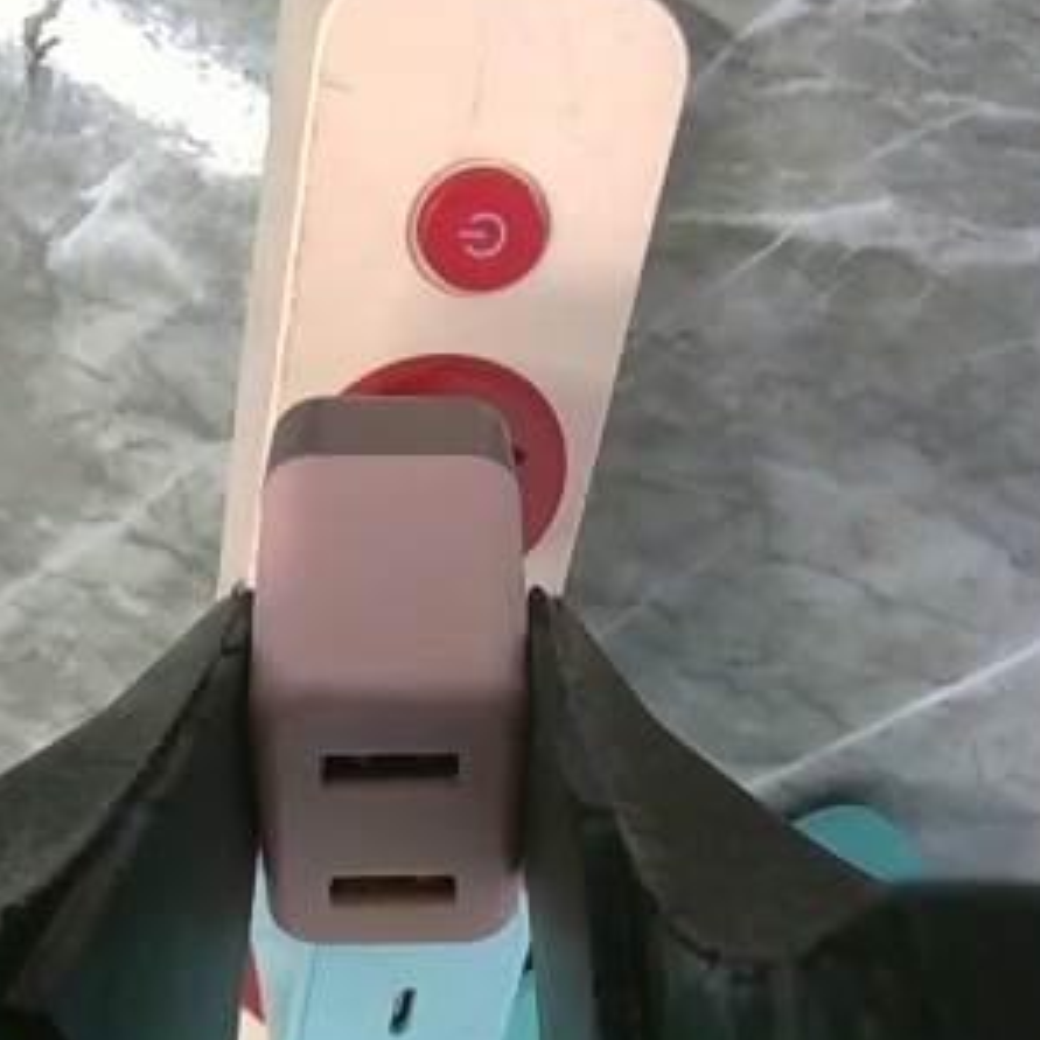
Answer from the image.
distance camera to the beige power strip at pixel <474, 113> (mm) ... 160
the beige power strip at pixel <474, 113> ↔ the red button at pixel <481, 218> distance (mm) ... 12
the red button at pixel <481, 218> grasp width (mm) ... 16
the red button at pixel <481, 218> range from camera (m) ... 0.17
